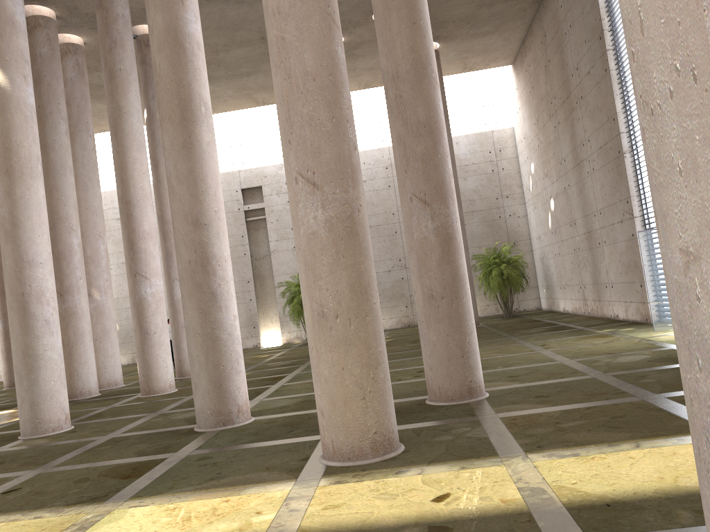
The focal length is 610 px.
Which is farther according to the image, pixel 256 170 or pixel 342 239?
pixel 256 170

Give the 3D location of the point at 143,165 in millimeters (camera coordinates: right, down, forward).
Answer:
(-5092, -2433, 14829)

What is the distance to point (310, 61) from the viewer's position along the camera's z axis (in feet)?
20.2

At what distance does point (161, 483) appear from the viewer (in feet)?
20.4

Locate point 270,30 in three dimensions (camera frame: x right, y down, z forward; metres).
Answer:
(-0.87, -2.43, 6.36)

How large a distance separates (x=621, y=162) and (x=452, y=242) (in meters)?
8.99

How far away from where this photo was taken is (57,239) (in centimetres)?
1612

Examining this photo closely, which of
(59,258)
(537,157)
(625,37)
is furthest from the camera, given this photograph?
(537,157)

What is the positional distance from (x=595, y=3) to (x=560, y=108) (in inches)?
182

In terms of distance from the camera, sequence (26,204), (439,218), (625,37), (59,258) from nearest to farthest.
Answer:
(625,37)
(439,218)
(26,204)
(59,258)

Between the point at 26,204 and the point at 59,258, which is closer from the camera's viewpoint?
the point at 26,204

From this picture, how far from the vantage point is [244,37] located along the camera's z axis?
19989mm

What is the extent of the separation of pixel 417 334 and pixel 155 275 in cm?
1096

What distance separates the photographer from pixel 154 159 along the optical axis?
1819 centimetres

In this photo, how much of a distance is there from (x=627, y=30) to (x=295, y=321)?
2361cm

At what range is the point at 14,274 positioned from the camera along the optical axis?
1061 centimetres

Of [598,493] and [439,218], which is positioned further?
[439,218]

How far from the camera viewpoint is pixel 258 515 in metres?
4.85

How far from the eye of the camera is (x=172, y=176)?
9086 mm

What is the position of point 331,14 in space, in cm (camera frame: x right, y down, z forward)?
(-25, -259, 633)

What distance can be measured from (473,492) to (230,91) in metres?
22.5

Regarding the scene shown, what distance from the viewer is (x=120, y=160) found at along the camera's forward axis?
14629 millimetres

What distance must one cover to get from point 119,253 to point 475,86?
18087 mm
